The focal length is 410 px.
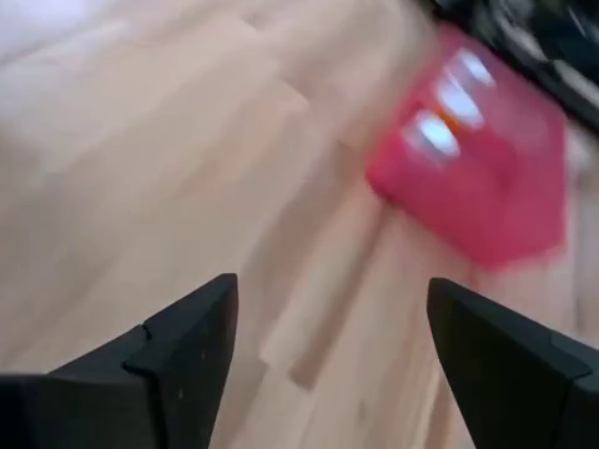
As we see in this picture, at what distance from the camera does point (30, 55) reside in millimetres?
306

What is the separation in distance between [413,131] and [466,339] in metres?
0.280

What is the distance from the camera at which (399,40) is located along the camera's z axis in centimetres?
54.8

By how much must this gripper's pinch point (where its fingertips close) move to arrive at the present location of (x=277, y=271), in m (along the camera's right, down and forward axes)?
(-0.027, 0.015, 0.192)

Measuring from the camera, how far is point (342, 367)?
0.932 ft

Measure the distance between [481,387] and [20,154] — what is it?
0.300 metres

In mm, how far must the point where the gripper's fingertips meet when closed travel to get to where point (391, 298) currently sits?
233

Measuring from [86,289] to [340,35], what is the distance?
411mm

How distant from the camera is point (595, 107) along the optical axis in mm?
671

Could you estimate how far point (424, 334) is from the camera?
0.326 m

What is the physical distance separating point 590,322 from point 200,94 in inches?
17.90

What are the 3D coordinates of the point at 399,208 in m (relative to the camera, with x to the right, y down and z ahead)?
(0.095, -0.015, 0.384)

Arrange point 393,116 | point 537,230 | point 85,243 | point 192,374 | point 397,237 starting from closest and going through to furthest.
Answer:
point 192,374, point 85,243, point 397,237, point 537,230, point 393,116

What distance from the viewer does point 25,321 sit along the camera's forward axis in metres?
0.223

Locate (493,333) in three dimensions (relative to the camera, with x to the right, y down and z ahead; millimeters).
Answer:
(37, 21, 77)

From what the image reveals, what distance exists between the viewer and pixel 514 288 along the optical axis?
394mm

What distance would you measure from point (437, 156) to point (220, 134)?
0.184 metres

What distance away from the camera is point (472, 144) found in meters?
0.493

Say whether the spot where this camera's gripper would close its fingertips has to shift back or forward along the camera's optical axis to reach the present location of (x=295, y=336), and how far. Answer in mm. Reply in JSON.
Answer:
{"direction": "forward", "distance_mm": 173}

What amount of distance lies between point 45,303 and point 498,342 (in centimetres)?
24.2

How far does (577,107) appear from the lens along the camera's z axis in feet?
2.128

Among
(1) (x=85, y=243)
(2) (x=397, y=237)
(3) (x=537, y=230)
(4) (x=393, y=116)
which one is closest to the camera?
(1) (x=85, y=243)

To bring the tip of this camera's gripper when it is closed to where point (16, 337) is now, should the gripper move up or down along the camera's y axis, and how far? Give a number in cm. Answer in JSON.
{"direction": "down", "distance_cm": 4.1}

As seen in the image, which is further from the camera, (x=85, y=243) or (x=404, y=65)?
(x=404, y=65)

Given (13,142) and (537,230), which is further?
(537,230)

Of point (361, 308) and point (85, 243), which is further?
point (361, 308)

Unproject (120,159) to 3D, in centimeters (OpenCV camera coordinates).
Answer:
(-13.0, -4.8, 29.5)
